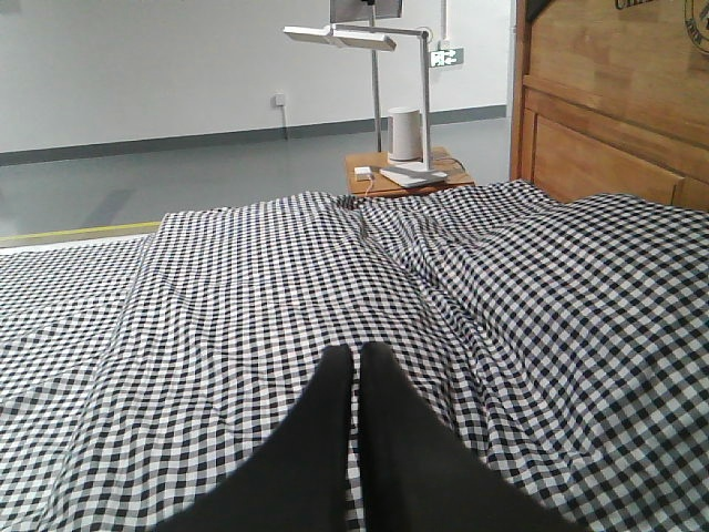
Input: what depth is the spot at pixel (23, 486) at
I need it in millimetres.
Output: 728
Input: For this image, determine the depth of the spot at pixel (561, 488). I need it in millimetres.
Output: 601
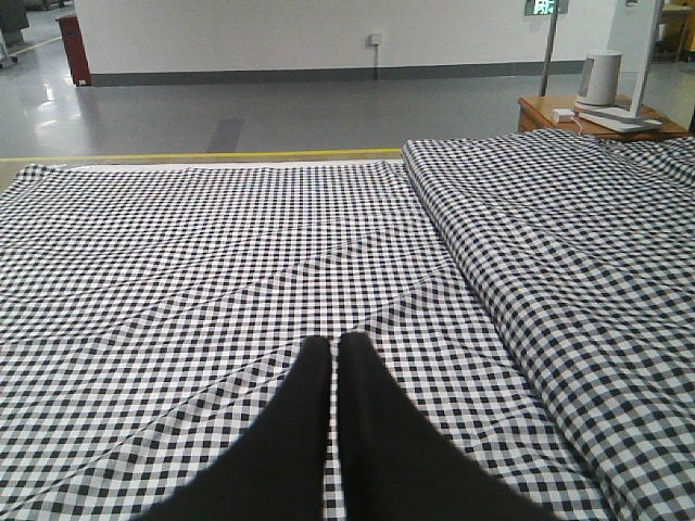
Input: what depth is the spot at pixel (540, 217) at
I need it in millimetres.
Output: 1017
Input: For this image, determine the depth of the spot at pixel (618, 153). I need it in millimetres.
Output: 1278
